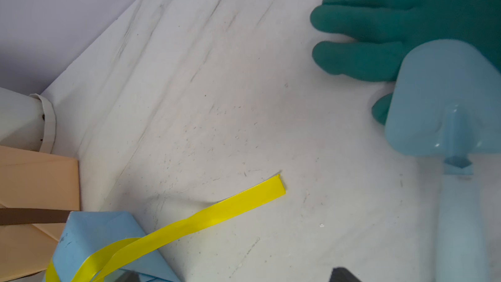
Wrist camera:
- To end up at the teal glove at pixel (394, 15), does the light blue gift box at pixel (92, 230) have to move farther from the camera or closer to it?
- Closer.
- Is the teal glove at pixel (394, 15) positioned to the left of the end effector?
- No.
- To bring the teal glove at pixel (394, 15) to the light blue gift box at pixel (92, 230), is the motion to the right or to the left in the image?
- Left.
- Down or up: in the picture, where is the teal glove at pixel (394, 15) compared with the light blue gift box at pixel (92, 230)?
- Up.
